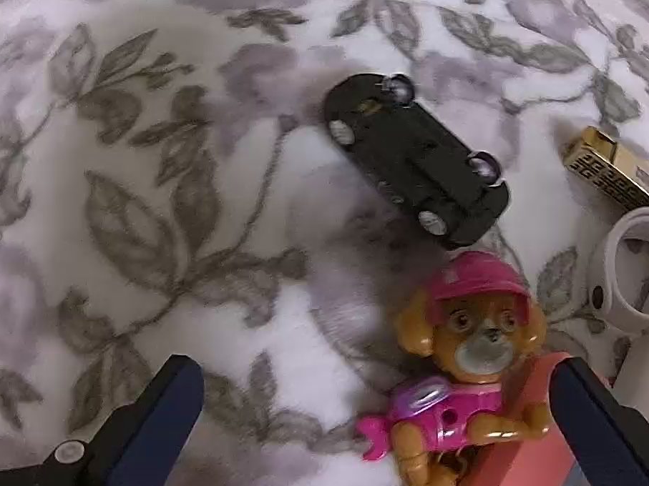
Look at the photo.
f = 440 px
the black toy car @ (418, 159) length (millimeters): 76
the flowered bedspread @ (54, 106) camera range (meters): 0.153
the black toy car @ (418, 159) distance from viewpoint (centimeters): 14.6
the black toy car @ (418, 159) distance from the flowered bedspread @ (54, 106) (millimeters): 162
